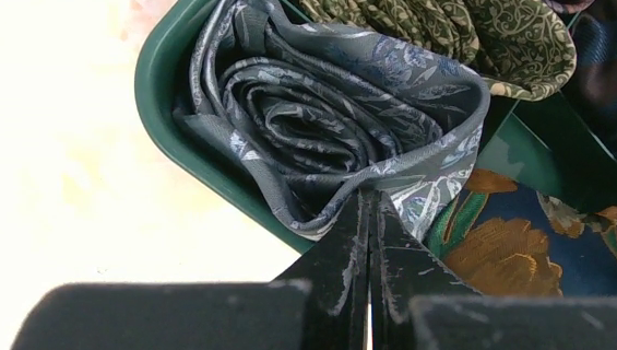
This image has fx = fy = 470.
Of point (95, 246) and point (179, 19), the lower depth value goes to point (179, 19).
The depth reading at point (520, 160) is 245 mm.
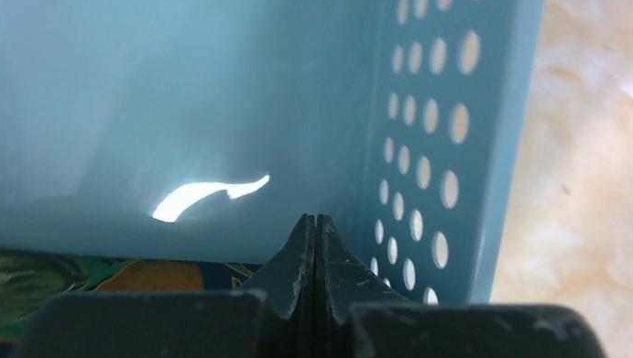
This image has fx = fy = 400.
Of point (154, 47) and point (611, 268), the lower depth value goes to point (154, 47).
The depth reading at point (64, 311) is 32 mm.
